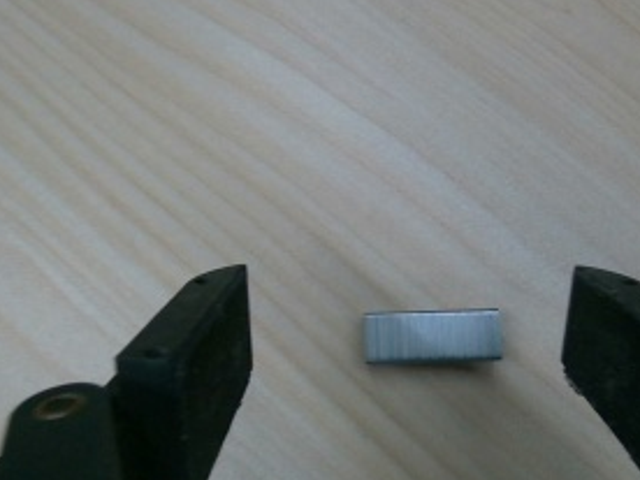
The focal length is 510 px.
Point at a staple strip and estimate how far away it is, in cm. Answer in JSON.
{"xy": [432, 335], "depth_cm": 12.6}
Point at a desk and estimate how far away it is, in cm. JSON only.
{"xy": [223, 128], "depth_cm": 14.9}
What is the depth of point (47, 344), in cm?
14.2
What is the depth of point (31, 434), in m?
0.057
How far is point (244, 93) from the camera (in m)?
0.150
